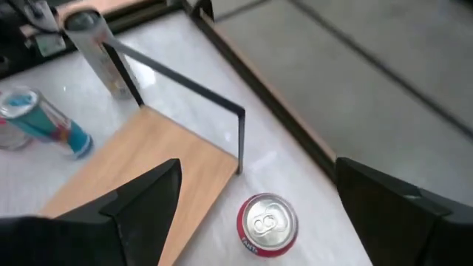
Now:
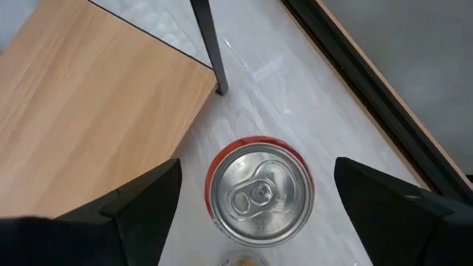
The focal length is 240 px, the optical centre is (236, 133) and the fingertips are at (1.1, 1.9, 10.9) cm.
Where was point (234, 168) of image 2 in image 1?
[253, 209]
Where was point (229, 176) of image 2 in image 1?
[250, 213]
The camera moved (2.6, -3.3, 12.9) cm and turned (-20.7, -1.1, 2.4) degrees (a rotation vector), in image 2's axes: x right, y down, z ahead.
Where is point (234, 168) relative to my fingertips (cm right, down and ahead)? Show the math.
Same point in image 1: (253, 209)
Lens distortion: small
With the camera's turn undone = (253, 209) rotated by (20.7, 1.1, -2.4) degrees = (258, 119)
Disparity in y = 119 - 168 = -49 px
Pixels from centre = 119 - 133 = -14 px
Depth = (focal length * move down - pixels from centre * move ahead) / disparity = (240 * (-3.3) - (-14) * 12.9) / (-49) = (-792 - (-180.6)) / (-49) = -611.4 / (-49) = 12.5 cm
Right of the camera = (x - centre x) * depth / focal length = (234 - 236) * 12.5 / 240 = -0.1 cm
Down from the camera = (y - centre y) * depth / focal length = (168 - 133) * 12.5 / 240 = 1.8 cm
Offset = (right, down, depth) - fingertips = (-0.1, 1.8, 12.5) - (1.1, 1.9, 10.9) = (-1.2, -0.1, 1.6) cm
Between the fingers? maybe
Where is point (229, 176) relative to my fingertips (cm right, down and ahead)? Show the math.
Same point in image 1: (250, 213)
Lens distortion: small
With the camera's turn undone = (250, 213) rotated by (20.7, 1.1, -2.4) degrees = (255, 123)
Disparity in y = 123 - 176 = -53 px
Pixels from centre = 123 - 133 = -10 px
Depth = (focal length * move down - pixels from centre * move ahead) / disparity = (240 * (-3.3) - (-10) * 12.9) / (-53) = (-792 - (-129)) / (-53) = -663 / (-53) = 12.5 cm
Right of the camera = (x - centre x) * depth / focal length = (229 - 236) * 12.5 / 240 = -0.4 cm
Down from the camera = (y - centre y) * depth / focal length = (176 - 133) * 12.5 / 240 = 2.2 cm
Offset = (right, down, depth) - fingertips = (-0.4, 2.2, 12.5) - (1.1, 1.9, 10.9) = (-1.5, 0.3, 1.6) cm
Between the fingers? maybe
